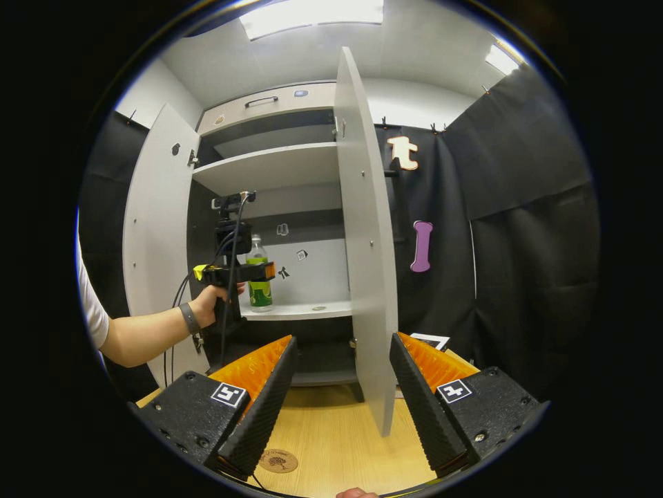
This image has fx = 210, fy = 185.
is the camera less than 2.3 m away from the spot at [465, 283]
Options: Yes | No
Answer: Yes
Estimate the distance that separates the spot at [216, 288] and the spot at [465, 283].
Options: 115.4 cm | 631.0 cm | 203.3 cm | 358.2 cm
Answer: 115.4 cm
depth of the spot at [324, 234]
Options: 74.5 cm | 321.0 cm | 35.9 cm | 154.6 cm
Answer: 74.5 cm
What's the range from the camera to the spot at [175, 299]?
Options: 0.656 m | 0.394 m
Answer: 0.394 m
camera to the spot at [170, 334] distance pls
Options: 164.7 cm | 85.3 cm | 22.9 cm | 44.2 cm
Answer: 22.9 cm
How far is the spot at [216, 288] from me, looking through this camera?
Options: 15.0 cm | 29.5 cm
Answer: 29.5 cm
